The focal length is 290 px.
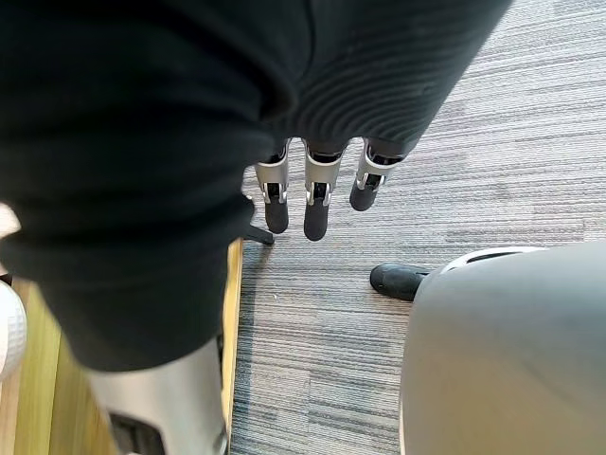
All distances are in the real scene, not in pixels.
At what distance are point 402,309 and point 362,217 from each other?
193mm

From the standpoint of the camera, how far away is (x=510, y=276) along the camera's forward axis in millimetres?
119

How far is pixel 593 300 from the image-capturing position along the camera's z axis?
0.092 meters

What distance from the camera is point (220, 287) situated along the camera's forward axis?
0.062m

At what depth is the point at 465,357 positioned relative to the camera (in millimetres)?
117

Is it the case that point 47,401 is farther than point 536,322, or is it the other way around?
point 47,401

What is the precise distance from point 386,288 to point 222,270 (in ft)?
1.680

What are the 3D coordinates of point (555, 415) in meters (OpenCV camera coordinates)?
(0.080, 0.054, 0.085)

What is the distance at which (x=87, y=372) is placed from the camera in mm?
55

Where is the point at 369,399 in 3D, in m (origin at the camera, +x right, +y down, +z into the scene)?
(0.139, 0.300, 0.533)

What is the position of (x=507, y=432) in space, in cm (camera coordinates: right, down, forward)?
(7.0, 6.4, 9.3)

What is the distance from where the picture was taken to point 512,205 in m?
0.486

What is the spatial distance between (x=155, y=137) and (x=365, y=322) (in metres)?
0.564

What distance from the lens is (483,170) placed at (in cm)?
50.9

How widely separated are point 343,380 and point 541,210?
45.8 cm

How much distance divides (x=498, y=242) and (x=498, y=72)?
0.314 metres

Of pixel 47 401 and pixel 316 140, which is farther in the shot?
pixel 47 401

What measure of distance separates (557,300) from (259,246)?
1.935 ft

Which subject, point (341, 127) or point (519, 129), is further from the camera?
point (519, 129)

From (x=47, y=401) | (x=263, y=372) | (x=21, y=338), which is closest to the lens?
(x=21, y=338)

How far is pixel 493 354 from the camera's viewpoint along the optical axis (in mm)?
107

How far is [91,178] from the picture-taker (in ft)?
0.132

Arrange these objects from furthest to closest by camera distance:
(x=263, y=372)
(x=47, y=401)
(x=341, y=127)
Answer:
(x=263, y=372) → (x=47, y=401) → (x=341, y=127)
